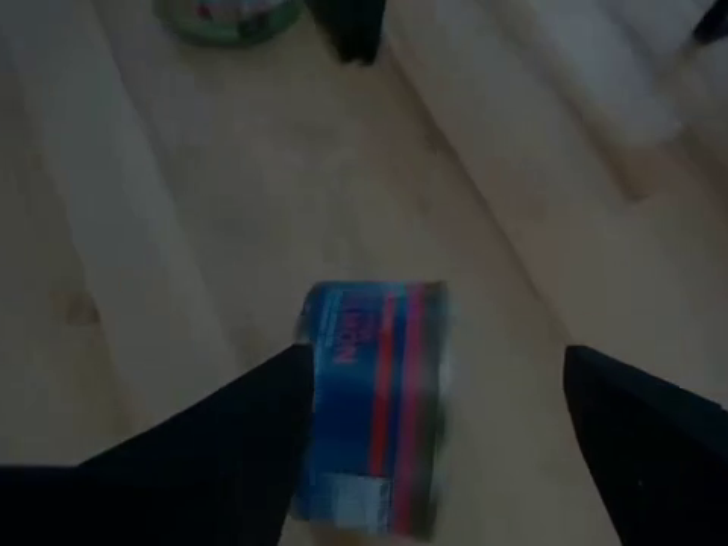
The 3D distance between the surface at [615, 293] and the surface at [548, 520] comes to 109 millimeters.
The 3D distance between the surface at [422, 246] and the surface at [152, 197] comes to 131 millimeters.
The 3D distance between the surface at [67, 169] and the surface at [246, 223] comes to 91 millimeters.
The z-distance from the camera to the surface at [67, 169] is 242 millimeters.
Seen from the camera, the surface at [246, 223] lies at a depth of 236 millimeters.
